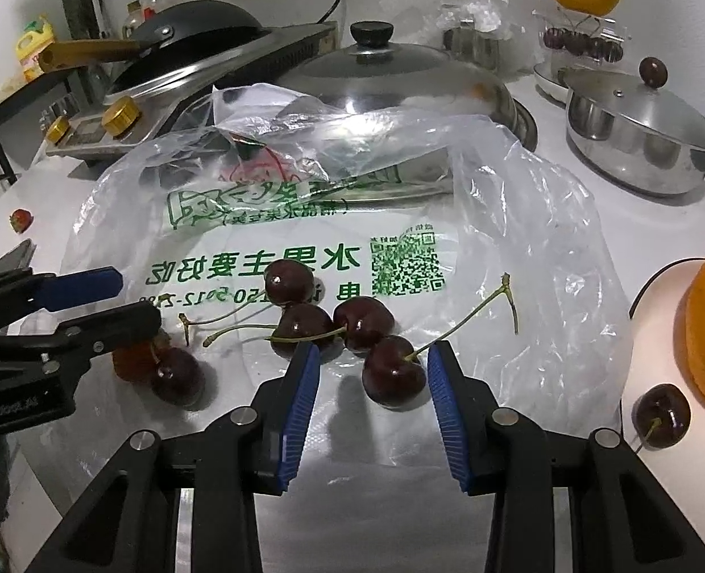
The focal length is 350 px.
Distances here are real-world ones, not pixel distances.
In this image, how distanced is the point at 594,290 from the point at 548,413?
51 millimetres

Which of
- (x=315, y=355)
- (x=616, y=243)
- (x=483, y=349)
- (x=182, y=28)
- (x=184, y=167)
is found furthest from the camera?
(x=182, y=28)

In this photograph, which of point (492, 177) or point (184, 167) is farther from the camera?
point (184, 167)

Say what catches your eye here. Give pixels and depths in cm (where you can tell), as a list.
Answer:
- cherry (662, 415)
- domed lid (389, 79): 25.7 cm
- pale plate (662, 284): 12.6 cm
- black wok (189, 28): 37.4 cm
- lidded steel pan (639, 130): 17.6 cm

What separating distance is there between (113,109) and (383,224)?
278 mm

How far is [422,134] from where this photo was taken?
0.566 ft

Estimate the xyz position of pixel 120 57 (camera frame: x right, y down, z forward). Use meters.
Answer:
(-0.309, -0.284, 0.305)

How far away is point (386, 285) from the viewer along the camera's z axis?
193 millimetres

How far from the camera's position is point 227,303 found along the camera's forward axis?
0.652 ft

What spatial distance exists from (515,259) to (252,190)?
0.187 metres

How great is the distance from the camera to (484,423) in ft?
0.263

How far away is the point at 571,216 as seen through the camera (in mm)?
136

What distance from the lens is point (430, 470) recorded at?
0.412 feet

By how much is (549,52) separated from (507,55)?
90mm

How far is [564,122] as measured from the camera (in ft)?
1.006

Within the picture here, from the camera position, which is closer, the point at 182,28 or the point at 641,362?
the point at 641,362

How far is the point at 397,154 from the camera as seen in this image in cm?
18.7

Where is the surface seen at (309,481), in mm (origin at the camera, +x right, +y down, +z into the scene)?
(-19, 81, 129)
